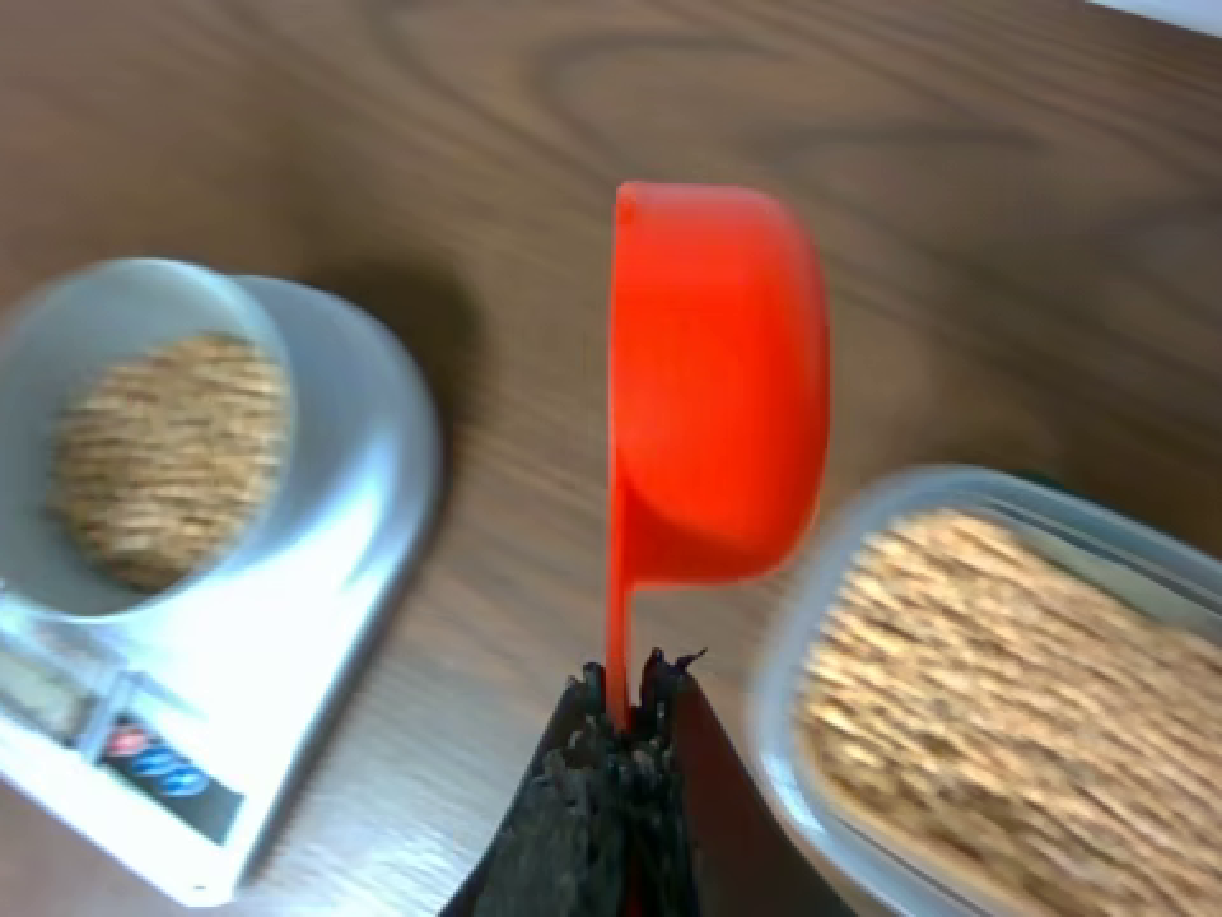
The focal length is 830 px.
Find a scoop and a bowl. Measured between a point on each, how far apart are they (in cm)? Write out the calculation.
Scoop: at (714, 447), depth ≈ 10.0 cm
Bowl: at (133, 304), depth ≈ 28.8 cm
Offset in the image plane ≈ 18.6 cm
Depth offset = 28.8 − 10.0 = 18.8 cm
Straight-line distance = √(offset in the image plane² + depth offset²) = √(18.6² + 18.8²) = 26.4 cm
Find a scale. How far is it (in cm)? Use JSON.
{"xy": [143, 717], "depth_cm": 31.0}
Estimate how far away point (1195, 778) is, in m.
0.227
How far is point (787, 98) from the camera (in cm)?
34.2
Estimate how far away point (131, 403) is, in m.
0.300
